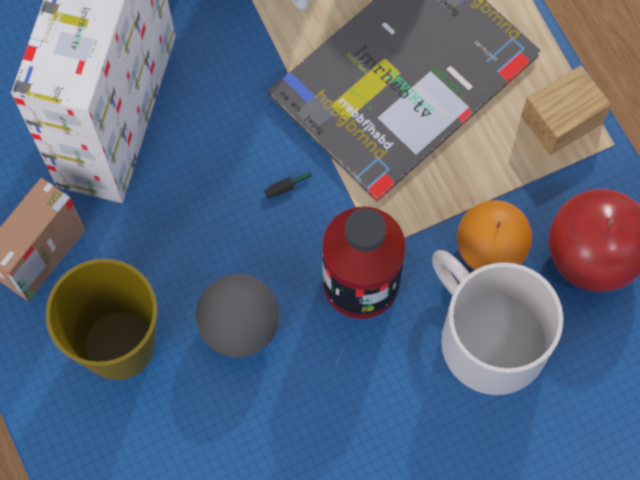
Could a parallel gripper set to 5 cm close around the mug at (497,324)? True or false?
False
How wide does the block at (565,110) measure? Answer in a sentence.
It's about 6.6 cm across.
Could you estimate how far the bottle is from the camera? Answer in a sentence.
It's 110.2 cm away.
